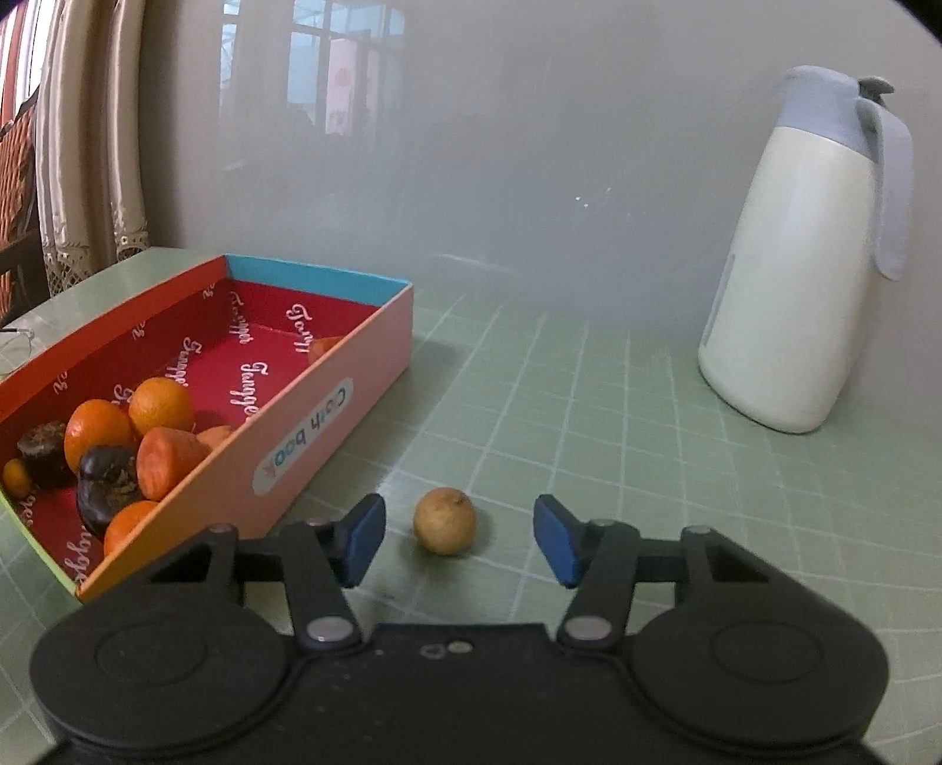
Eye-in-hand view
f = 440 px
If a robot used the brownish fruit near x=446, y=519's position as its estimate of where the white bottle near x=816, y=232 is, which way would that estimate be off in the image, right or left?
left
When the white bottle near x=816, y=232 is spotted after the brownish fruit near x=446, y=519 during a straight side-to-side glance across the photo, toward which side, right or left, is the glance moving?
right
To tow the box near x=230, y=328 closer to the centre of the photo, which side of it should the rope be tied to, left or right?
right
